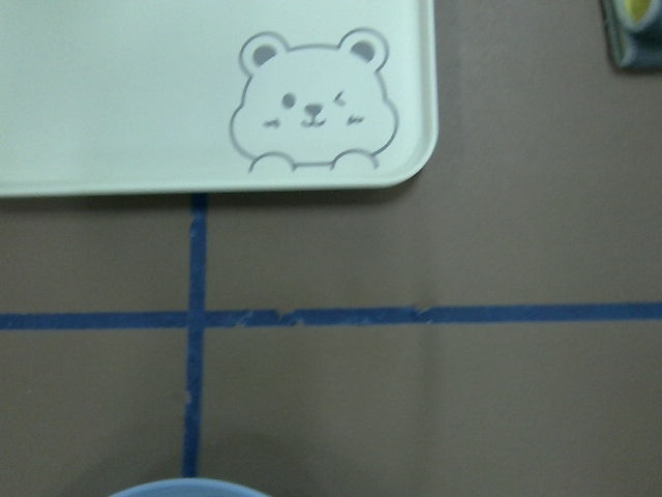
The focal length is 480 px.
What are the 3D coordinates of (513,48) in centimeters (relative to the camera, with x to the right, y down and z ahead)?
(11.3, -12.4, 29.7)

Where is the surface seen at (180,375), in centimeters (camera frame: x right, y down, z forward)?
(-8.8, 7.5, 27.9)

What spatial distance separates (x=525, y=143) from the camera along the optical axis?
0.290m

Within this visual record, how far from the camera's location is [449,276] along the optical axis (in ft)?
0.922

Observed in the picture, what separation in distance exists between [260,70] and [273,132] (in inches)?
1.63

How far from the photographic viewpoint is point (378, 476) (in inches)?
10.52

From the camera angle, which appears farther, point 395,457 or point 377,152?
point 377,152

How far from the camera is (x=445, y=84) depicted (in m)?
0.297

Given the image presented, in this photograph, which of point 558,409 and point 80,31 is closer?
point 558,409

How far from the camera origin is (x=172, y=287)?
286 millimetres

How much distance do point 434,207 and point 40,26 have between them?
28.2 cm

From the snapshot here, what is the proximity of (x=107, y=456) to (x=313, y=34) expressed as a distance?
282 millimetres

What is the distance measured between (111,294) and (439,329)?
195 millimetres

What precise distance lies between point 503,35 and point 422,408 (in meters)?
0.232

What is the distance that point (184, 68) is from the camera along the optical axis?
304 mm

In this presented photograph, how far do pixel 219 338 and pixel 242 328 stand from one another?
0.047ft

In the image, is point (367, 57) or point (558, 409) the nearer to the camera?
point (558, 409)

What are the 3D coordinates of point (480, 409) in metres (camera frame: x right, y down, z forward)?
(0.084, 0.092, 0.270)

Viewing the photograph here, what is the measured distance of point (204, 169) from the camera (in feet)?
0.962

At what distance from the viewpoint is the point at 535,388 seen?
0.889 ft

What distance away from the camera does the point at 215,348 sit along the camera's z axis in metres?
0.280
